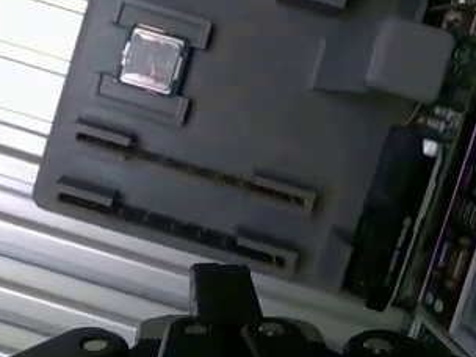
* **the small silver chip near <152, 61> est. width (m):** 0.03
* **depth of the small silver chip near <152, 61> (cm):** 36
